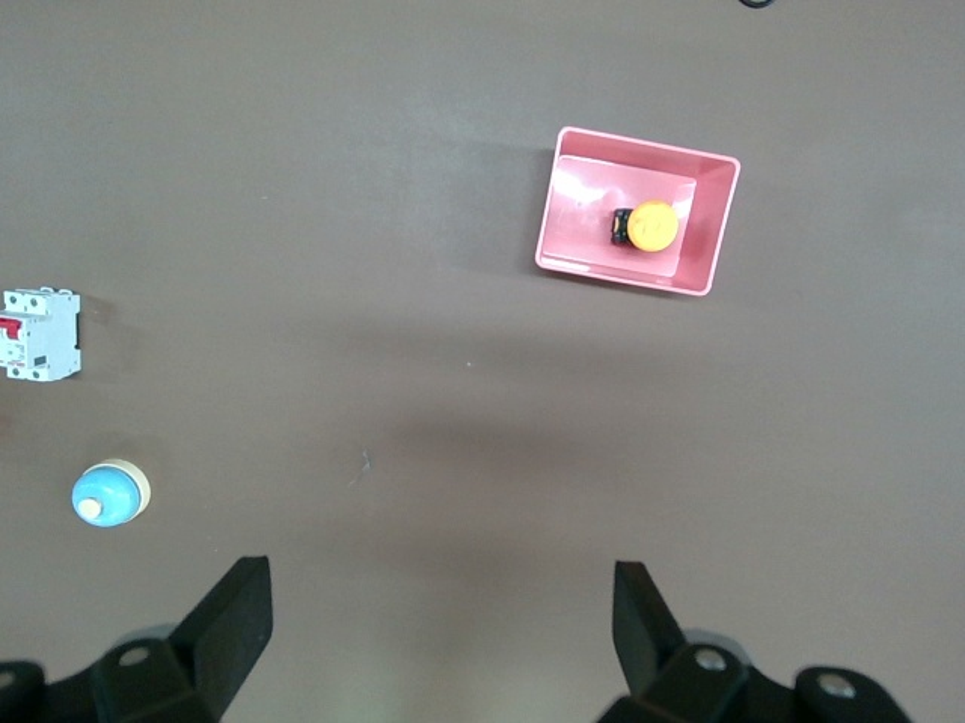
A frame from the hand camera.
> If this photo were rotated 180 degrees, would the red button at (11, 324) end up to the left or right of the yellow button at (652, 225)?
right
> Between the yellow button at (652, 225) and the red button at (11, 324), which would max() with key set to pixel x return, the red button at (11, 324) or the yellow button at (652, 225)?
the yellow button
